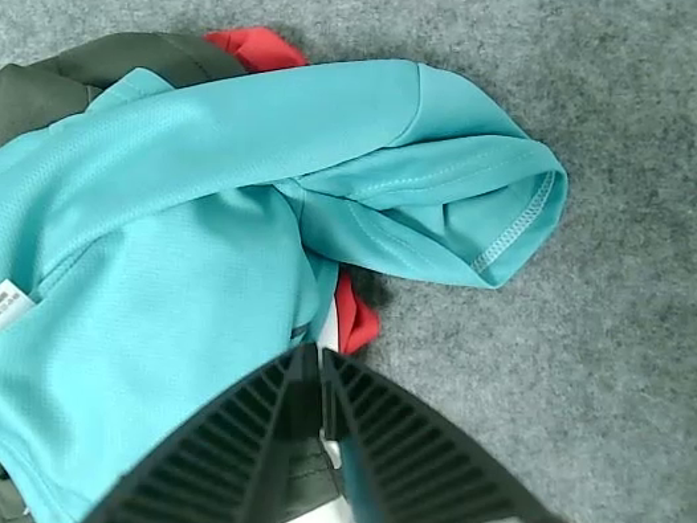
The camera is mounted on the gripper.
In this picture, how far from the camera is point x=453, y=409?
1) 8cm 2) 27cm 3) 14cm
2
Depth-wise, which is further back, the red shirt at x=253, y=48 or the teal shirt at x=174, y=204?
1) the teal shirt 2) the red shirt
2
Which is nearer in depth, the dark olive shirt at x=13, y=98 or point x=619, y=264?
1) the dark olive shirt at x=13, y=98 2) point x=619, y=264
1
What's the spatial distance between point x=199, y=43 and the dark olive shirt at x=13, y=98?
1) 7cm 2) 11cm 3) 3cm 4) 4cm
1
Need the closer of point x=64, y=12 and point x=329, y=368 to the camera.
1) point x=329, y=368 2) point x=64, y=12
1
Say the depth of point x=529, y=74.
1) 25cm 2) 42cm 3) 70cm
1
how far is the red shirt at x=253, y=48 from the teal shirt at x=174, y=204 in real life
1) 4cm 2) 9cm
2
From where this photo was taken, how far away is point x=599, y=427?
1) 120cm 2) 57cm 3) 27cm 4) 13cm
3
